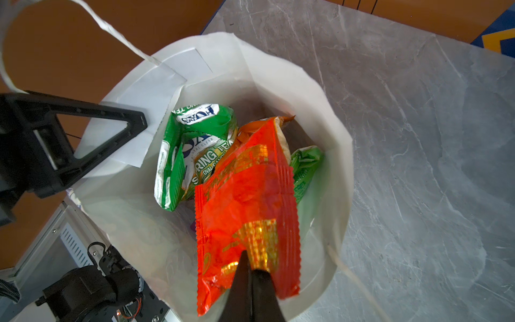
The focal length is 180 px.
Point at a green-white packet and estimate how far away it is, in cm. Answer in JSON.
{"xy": [201, 130], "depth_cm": 17.3}
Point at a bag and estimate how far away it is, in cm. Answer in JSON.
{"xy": [212, 68], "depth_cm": 16.9}
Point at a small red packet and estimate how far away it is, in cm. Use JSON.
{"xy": [245, 204], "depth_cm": 9.1}
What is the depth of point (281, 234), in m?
0.083
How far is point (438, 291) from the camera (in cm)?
28.3
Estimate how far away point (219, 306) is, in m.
0.112
